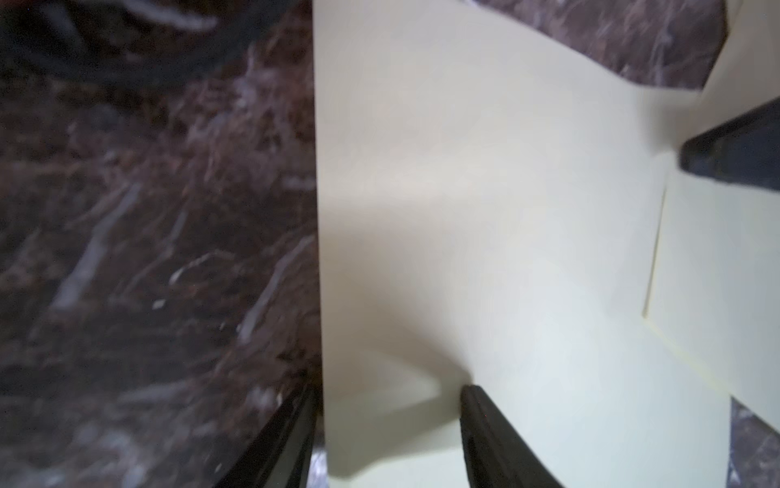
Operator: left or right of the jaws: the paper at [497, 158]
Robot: I'd say right.
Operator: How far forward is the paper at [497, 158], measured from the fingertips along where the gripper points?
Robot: About 4 cm along the axis.
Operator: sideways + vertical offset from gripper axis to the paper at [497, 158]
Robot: It's 4 cm to the right and 7 cm up in the gripper's frame.
